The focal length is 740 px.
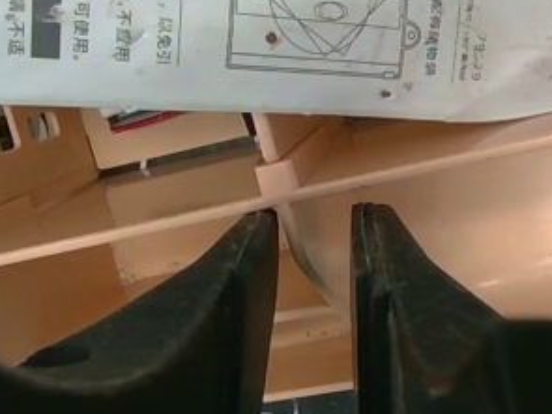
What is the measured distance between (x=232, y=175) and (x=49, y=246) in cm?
4.8

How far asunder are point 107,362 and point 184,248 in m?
0.169

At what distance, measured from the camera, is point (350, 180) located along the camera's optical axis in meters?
0.137

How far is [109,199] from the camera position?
0.192m

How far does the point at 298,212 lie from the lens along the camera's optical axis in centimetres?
14.2

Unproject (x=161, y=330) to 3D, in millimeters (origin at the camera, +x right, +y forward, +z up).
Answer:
(-12, 85, -13)

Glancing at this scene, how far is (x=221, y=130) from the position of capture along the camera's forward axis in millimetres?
228

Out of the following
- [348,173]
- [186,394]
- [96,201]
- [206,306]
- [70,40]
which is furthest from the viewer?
[96,201]

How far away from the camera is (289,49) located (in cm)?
12.9

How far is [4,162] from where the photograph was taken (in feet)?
0.646

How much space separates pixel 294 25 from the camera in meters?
0.129

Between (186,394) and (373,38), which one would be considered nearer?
(186,394)

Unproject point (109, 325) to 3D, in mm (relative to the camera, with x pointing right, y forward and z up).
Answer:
(-18, 87, -13)

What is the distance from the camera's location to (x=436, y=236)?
0.191 metres

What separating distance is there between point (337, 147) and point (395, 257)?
5.5 cm

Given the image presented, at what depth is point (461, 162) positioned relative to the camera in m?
0.135

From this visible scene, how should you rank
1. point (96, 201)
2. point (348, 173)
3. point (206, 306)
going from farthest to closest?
point (96, 201), point (348, 173), point (206, 306)

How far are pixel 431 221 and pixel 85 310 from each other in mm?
103

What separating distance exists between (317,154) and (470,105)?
33 millimetres

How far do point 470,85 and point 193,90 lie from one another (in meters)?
0.055

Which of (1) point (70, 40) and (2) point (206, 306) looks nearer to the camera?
(2) point (206, 306)

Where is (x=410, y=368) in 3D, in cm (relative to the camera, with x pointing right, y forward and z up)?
(1.2, 6.6, -1.4)

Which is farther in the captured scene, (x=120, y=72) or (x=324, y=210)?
(x=324, y=210)
